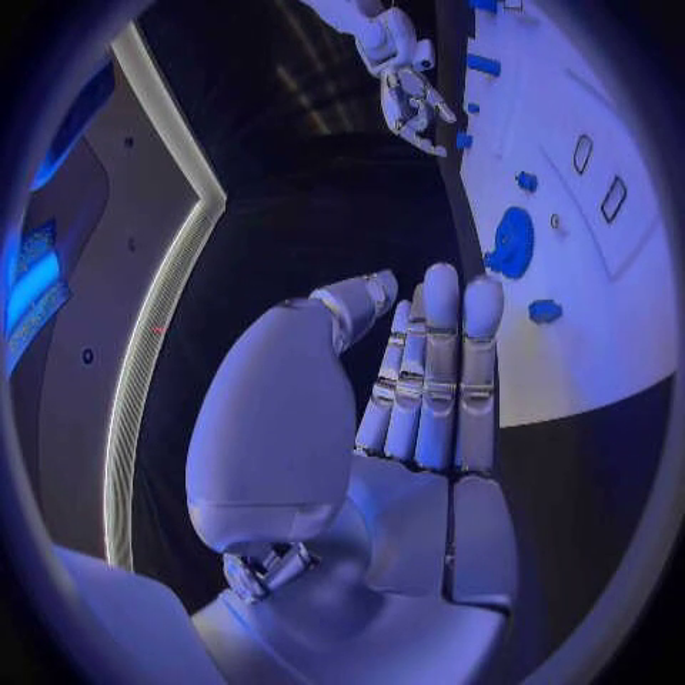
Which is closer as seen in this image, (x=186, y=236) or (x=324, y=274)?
(x=324, y=274)

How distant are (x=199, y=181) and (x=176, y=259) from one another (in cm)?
67.0

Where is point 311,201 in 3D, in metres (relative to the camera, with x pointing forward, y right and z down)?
(1.013, -0.197, -0.655)

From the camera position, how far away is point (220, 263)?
43.35 inches

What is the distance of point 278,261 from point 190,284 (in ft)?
2.76

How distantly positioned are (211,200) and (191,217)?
0.25 meters

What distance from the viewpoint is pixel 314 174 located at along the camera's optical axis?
110.9 centimetres

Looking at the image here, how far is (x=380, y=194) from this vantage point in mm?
866

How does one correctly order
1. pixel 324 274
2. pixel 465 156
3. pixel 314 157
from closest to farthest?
pixel 465 156, pixel 324 274, pixel 314 157

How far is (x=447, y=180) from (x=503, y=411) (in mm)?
495

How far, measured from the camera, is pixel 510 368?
179 mm

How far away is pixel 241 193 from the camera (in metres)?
1.41

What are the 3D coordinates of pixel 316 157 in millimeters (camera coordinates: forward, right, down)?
(1120, -206, -1034)

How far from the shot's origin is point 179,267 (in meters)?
1.07

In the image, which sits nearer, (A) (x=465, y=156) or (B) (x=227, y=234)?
(A) (x=465, y=156)

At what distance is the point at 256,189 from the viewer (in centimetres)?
132.9

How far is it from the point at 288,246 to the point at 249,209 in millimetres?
675

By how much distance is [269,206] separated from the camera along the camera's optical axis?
3.785 ft

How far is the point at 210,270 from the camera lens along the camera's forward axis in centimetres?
111.7

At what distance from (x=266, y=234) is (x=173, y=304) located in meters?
0.77

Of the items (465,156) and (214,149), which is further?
(214,149)

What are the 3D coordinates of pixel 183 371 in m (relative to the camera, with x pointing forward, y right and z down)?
(0.872, -0.924, 0.136)

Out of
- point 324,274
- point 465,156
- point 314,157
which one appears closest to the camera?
point 465,156
